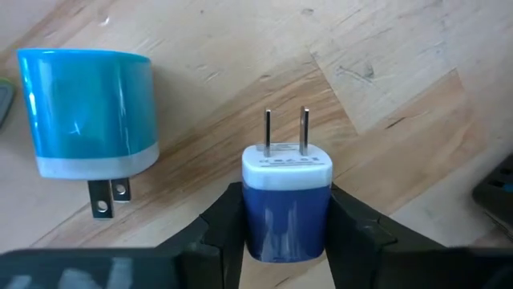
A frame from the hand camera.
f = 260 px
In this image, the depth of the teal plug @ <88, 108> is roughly 66 mm.
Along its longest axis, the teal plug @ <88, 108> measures 50 mm.
